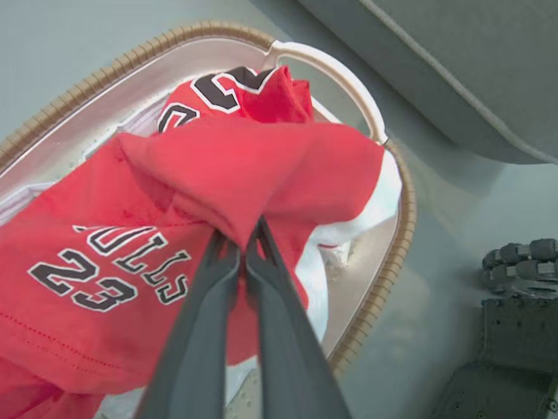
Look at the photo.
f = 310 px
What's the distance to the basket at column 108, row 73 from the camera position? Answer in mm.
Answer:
183mm, roughly.
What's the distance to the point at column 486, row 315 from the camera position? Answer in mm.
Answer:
386mm, roughly.
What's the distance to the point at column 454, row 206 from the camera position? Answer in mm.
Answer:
467mm, roughly.
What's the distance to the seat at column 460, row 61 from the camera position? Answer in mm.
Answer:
333mm, roughly.
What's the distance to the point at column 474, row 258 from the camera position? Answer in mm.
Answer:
459mm, roughly.
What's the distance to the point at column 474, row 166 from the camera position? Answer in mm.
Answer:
500mm, roughly.
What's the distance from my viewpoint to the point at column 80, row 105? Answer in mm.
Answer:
The point at column 80, row 105 sits about 181mm away.
